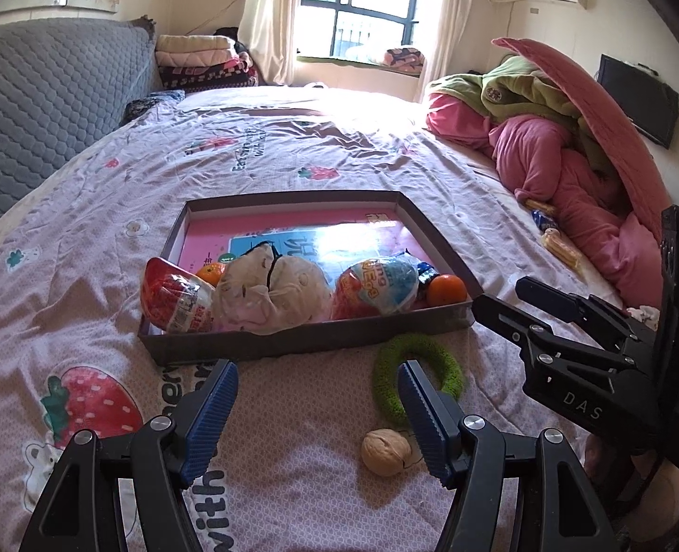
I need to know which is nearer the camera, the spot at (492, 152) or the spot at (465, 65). The spot at (492, 152)
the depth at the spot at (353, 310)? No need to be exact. Approximately 224 mm
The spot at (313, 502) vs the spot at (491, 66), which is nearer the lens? The spot at (313, 502)
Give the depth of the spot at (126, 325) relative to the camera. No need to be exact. Approximately 214 mm
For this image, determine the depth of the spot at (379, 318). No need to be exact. Approximately 218 mm
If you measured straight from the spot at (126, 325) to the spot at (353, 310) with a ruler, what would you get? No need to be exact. Approximately 209 mm
